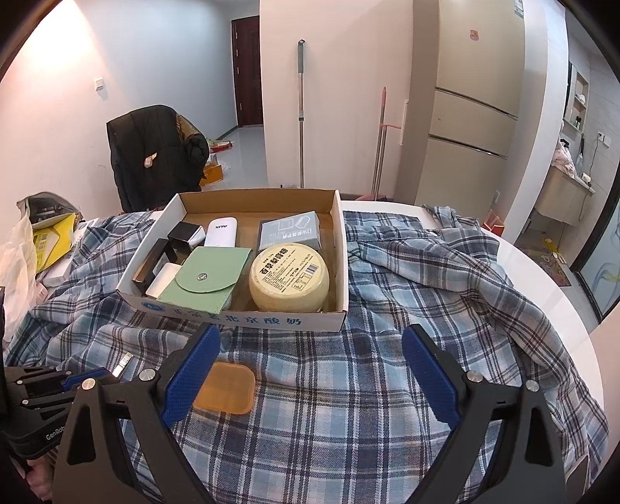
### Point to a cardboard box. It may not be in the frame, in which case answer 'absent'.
column 240, row 316

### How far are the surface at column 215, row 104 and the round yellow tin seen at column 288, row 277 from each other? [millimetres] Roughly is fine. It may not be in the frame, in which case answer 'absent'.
3761mm.

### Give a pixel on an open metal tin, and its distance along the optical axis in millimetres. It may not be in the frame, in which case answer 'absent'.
absent

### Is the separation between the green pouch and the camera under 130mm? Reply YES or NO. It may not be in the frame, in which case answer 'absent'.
NO.

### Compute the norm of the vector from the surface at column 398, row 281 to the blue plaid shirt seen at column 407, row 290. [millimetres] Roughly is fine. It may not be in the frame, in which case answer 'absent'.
15mm.

